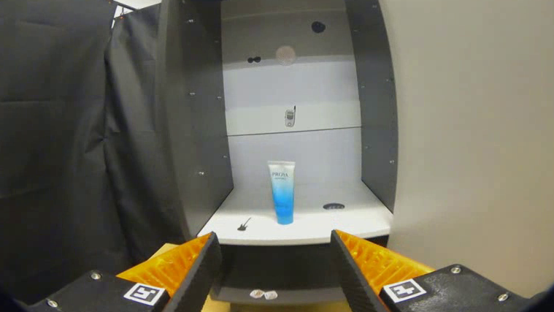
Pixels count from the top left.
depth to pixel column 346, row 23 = 52.6 cm
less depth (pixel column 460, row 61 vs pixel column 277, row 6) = pixel column 460, row 61
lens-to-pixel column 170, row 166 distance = 32.3 cm
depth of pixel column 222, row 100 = 56.5 cm
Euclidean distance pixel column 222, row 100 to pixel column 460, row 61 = 51.4 cm
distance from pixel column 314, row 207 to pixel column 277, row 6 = 59.0 cm
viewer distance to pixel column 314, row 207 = 48.2 cm
